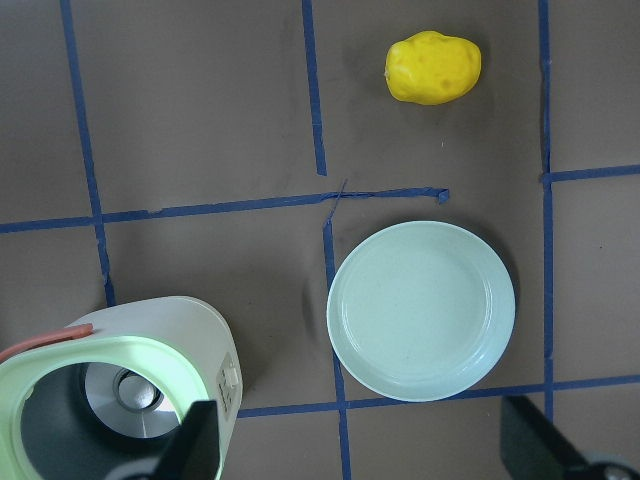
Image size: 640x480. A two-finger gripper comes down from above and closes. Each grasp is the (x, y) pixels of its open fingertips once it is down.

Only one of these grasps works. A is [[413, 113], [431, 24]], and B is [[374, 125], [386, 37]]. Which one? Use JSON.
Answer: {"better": "A", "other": "slips"}

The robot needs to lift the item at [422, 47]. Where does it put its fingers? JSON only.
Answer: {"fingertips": [[423, 116], [437, 24]]}

